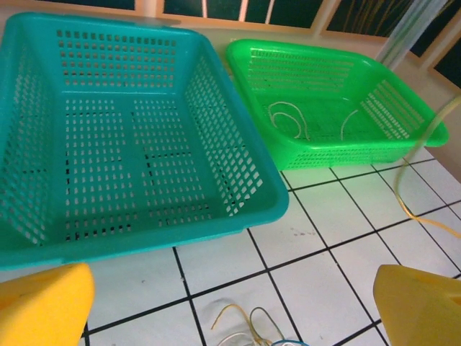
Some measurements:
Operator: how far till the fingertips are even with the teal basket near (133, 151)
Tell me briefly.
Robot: The teal basket near (133, 151): 301 millimeters.
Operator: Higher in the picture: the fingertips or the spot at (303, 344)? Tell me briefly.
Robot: The fingertips are higher in the picture.
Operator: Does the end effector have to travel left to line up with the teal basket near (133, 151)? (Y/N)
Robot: Y
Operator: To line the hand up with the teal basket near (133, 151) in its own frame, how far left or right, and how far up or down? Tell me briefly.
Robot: Move the gripper 137 millimeters left and 76 millimeters down.
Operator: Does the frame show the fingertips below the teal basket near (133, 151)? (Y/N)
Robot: Y.
